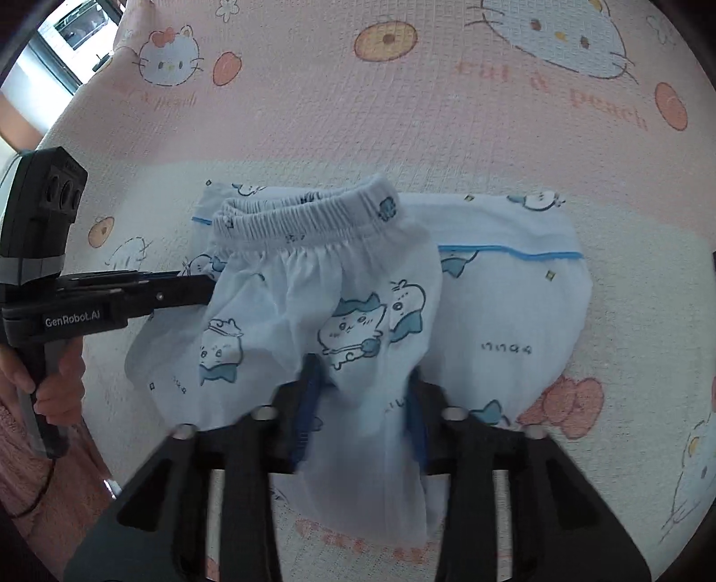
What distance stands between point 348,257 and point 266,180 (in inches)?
4.73

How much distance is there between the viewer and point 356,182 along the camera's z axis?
0.548 feet

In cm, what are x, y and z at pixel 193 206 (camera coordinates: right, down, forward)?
(-15.2, -8.2, 21.4)

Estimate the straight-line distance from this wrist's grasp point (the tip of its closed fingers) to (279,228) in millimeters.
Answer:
81

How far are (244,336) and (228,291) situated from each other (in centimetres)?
3.2

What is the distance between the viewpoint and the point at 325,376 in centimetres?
11.0

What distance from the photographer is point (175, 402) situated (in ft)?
0.472

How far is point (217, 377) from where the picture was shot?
4.94 inches

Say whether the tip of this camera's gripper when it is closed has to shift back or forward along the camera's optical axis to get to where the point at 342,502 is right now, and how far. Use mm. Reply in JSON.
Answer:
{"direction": "back", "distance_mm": 33}

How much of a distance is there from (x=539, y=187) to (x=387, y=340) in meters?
0.132

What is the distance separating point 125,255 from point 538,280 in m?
0.373

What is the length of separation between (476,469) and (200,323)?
15.5 cm

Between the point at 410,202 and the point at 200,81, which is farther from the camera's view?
the point at 200,81

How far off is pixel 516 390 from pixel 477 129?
0.170 metres

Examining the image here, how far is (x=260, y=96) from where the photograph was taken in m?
0.242

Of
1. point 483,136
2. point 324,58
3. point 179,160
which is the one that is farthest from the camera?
point 179,160

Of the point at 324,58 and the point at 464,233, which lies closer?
the point at 464,233

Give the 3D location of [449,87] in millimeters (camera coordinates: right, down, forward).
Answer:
(76, -170, 170)

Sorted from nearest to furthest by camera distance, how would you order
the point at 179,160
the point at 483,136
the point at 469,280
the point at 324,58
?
the point at 469,280, the point at 483,136, the point at 324,58, the point at 179,160

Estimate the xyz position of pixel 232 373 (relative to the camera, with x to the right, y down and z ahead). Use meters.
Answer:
(-0.063, 0.040, 0.124)

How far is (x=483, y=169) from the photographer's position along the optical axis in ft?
0.480

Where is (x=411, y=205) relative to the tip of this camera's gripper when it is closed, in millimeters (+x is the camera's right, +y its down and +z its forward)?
(28, -85, 13)

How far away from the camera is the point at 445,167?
15.4 centimetres

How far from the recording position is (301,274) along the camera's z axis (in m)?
0.126

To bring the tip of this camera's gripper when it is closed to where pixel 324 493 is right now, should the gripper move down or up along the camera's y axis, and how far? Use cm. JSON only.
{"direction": "down", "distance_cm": 5.3}

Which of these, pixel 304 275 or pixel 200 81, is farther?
pixel 200 81

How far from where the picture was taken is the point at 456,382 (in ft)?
0.351
